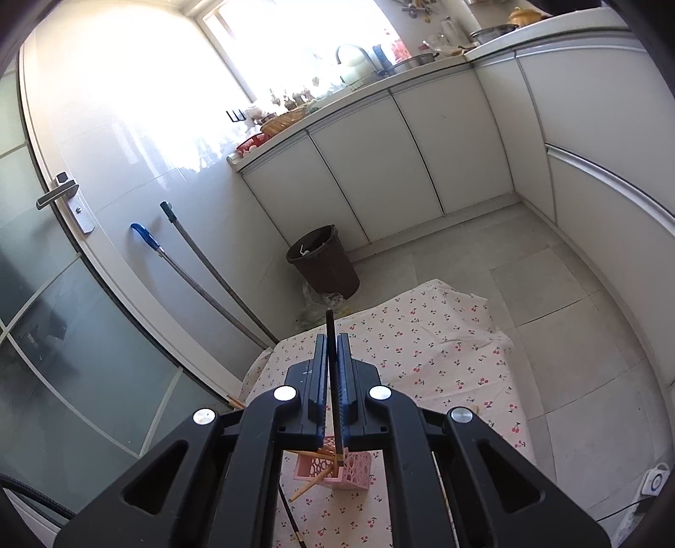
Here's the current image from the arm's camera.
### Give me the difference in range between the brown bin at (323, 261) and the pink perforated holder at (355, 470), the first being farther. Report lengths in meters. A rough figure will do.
That's about 0.79m.

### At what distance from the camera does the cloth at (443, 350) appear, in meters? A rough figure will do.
Around 0.44m.

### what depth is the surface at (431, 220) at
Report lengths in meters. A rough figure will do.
It's about 1.20m away.

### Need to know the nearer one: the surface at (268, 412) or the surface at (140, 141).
Should be the surface at (268, 412).

